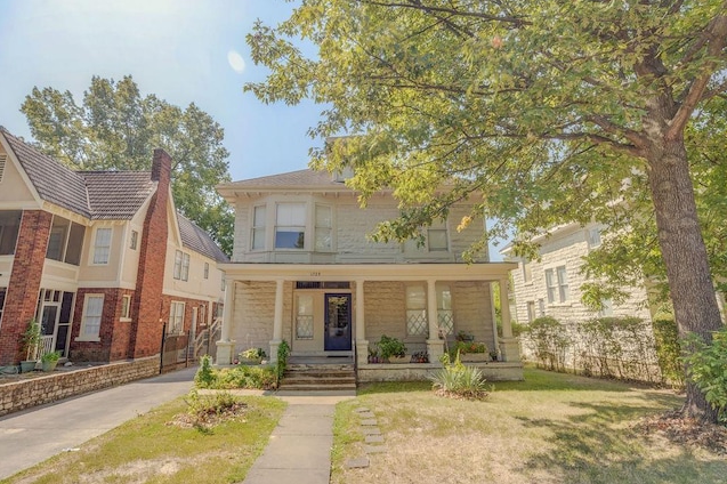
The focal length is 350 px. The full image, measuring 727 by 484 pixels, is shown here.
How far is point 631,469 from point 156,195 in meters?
18.7

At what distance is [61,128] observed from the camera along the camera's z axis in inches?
1053

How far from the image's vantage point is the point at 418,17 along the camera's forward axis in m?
7.35

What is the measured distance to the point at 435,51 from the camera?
276 inches

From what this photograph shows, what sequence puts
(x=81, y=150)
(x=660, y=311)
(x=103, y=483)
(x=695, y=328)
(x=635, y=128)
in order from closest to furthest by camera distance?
1. (x=103, y=483)
2. (x=695, y=328)
3. (x=635, y=128)
4. (x=660, y=311)
5. (x=81, y=150)

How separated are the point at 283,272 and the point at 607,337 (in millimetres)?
11085

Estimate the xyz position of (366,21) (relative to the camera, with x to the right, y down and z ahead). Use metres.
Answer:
(0.06, -3.93, 6.27)

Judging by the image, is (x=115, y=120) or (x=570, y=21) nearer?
(x=570, y=21)

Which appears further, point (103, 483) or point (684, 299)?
point (684, 299)

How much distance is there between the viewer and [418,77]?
6666 mm

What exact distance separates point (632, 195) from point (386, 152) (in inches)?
295

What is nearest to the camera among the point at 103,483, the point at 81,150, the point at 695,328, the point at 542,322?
the point at 103,483

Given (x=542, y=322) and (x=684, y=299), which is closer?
(x=684, y=299)

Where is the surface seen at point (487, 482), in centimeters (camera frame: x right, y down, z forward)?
(162, 313, 459)

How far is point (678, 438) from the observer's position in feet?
18.6

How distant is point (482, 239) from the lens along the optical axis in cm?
1249

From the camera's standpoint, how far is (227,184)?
13.6m

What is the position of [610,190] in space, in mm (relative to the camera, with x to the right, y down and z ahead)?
(6388, -1342, 9134)

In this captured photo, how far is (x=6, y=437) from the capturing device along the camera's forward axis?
6560 millimetres

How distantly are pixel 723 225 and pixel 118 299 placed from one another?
760 inches

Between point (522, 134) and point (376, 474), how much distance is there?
6443 mm

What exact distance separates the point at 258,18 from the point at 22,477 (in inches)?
337

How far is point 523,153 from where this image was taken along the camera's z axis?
900 cm
